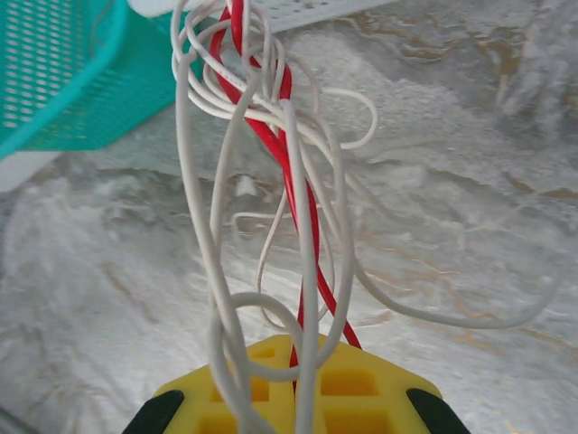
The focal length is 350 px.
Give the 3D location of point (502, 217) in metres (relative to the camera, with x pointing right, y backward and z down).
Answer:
(0.116, -0.190, 0.000)

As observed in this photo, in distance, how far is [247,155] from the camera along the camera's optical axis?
0.300 meters

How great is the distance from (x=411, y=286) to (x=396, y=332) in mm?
30

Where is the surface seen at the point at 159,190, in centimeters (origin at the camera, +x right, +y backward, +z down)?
(-13.5, -36.2, -2.8)

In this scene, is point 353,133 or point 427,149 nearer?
point 427,149

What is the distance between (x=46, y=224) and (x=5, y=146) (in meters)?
0.206

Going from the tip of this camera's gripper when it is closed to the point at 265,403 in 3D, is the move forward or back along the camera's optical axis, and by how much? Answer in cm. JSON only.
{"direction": "back", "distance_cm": 3.2}

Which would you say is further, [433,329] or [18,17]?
[18,17]

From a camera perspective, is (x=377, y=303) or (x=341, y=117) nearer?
(x=377, y=303)

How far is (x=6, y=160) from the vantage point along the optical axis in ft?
1.385

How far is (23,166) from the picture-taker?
1.532 ft

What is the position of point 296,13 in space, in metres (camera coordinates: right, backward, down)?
(0.005, -0.245, -0.143)

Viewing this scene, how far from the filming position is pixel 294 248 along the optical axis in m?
0.263

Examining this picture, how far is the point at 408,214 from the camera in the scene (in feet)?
0.718

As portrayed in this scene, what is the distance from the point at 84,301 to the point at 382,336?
36.7 centimetres

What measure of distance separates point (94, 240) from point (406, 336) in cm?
37.6

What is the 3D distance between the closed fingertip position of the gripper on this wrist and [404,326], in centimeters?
14.1

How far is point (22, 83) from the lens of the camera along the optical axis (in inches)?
15.87

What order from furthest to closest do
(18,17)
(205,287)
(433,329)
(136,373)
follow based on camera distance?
(18,17) > (136,373) > (205,287) > (433,329)

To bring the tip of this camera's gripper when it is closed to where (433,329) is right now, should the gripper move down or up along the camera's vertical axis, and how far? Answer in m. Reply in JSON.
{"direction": "down", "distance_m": 0.030}

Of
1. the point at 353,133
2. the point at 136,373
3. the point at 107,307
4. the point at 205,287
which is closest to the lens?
the point at 353,133

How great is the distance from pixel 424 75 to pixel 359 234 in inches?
4.31

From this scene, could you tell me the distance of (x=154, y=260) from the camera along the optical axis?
35.4 cm

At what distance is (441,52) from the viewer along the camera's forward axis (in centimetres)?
21.8

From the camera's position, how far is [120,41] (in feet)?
0.778

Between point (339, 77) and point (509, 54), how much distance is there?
10.8 centimetres

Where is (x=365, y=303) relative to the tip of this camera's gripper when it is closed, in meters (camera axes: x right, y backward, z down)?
(0.048, -0.135, 0.020)
